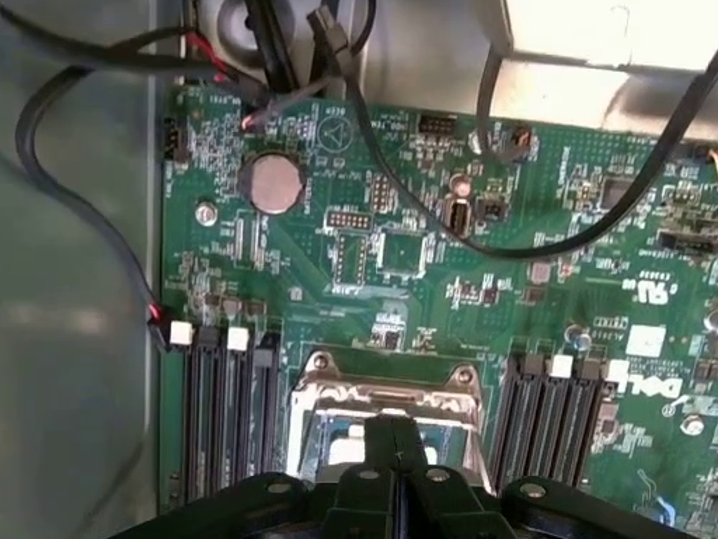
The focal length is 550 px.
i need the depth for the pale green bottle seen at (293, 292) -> Not in this picture
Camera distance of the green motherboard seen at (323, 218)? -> About 8.0 inches
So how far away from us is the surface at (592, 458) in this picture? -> About 8.8 inches
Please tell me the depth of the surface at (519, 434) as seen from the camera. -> About 8.6 inches
